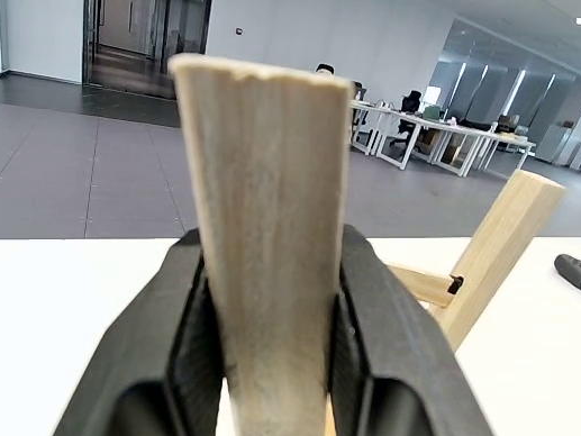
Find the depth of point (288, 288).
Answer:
Looks like 2.4in.
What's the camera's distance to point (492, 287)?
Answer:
The camera is 8.0in from point (492, 287).
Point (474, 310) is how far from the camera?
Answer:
8.2in.
